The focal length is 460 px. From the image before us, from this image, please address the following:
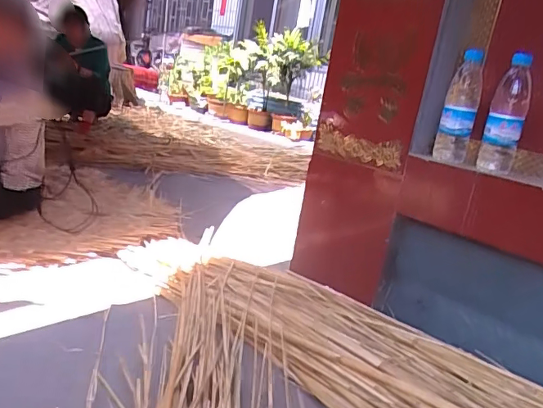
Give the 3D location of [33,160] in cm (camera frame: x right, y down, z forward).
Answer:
(-84.9, -15.3, 163.2)

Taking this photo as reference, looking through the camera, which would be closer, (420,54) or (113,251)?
(420,54)

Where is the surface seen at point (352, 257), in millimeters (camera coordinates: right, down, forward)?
(355, 234, 2036)

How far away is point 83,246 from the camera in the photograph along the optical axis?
156.2cm

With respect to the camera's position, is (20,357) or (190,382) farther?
(20,357)

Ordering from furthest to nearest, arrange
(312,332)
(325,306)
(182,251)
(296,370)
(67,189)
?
(67,189) → (182,251) → (325,306) → (312,332) → (296,370)

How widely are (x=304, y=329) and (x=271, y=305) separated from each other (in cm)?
11.4

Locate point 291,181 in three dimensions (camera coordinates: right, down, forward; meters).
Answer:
(0.126, -0.142, 2.949)

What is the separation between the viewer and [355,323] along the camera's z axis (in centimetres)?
102.4

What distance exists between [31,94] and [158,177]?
791 mm

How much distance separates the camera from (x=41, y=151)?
1752 mm

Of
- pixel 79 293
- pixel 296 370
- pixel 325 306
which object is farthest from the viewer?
pixel 79 293

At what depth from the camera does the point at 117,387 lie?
0.791m

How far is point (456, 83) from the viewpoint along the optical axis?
2.913ft

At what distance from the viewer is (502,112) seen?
2.785 ft

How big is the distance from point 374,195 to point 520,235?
1.022m

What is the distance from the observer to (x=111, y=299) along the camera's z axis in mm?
1255

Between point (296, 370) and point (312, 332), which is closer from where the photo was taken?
point (296, 370)

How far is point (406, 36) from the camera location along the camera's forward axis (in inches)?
36.70

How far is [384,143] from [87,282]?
3.077 ft

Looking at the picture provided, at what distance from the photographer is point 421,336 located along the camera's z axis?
986 mm

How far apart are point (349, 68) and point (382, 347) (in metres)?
0.606

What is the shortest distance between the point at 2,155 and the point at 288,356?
119.8 cm
